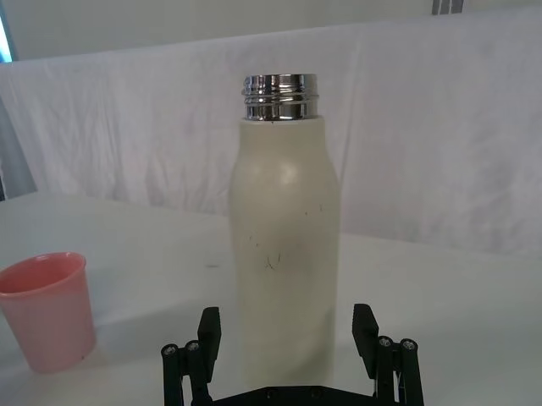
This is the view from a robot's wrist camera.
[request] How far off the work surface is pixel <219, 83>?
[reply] 23.6 centimeters
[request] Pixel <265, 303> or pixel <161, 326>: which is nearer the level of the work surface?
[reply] Pixel <161, 326>
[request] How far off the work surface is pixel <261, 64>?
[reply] 26.1 centimeters
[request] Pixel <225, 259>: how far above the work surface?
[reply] 0.0 centimeters
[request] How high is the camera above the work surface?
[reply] 21.0 centimeters
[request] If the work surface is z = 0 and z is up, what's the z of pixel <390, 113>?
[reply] 17.9 centimeters
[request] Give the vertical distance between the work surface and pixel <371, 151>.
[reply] 12.2 centimeters
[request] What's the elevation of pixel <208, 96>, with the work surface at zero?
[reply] 21.5 centimeters
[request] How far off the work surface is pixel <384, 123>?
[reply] 16.4 centimeters
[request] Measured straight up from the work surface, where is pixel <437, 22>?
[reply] 29.5 centimeters
